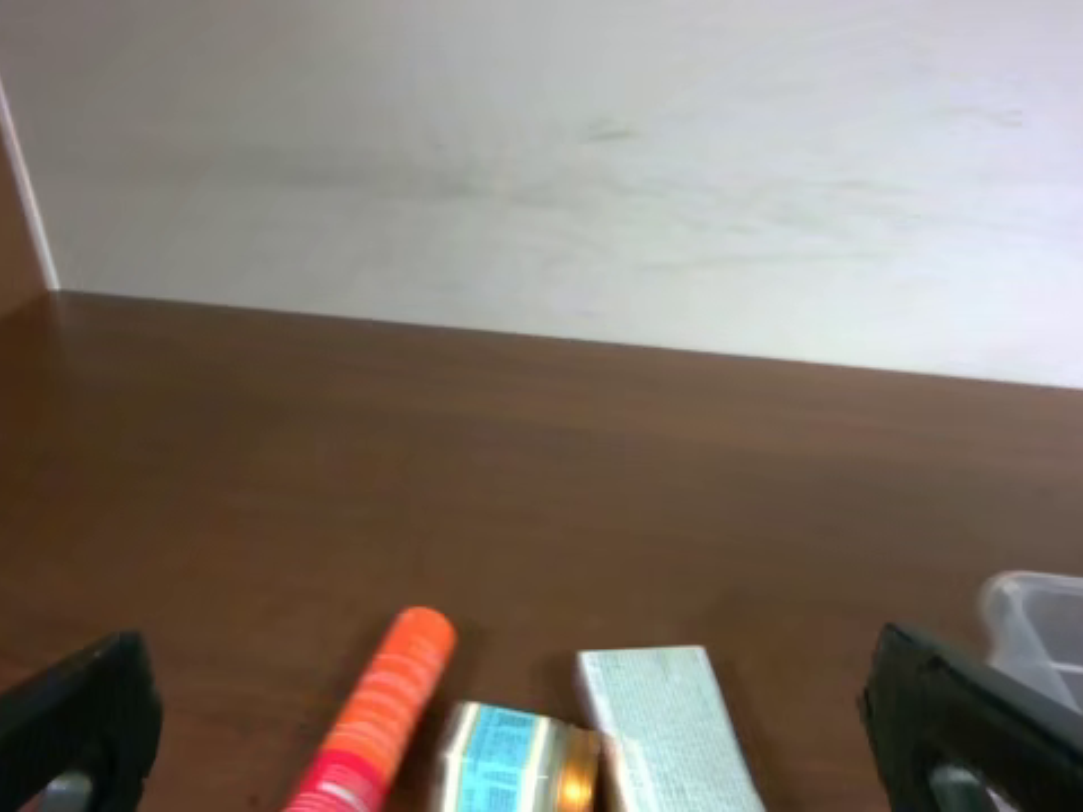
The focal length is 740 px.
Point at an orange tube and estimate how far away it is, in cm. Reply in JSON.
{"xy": [364, 747], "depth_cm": 24.9}
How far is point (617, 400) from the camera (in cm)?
54.1
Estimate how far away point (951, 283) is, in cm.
56.1
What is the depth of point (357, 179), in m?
0.603
